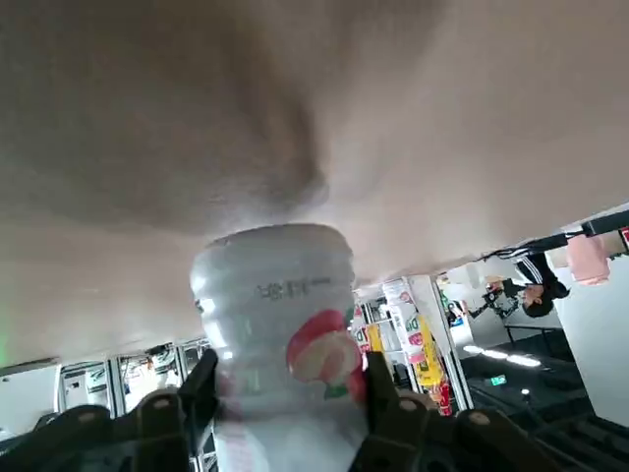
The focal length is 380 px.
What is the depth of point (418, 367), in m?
0.92
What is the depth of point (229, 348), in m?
0.11
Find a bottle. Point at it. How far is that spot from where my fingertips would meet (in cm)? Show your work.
Where the fingertips would meet: at (296, 365), depth ≈ 15.6 cm
Bottle: at (271, 285), depth ≈ 11.3 cm
Ahead = object depth - fingertip depth = 11.3 - 15.6 = -4.3 cm
Right of the fingertips ≈ -0.5 cm
Down from the fingertips ≈ -3.8 cm
Distance = sqrt(ahead^2 + right^2 + down^2) = sqrt((-4.3)^2 + (-0.5)^2 + (-3.8)^2) = 5.8 cm
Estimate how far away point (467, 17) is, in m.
0.07
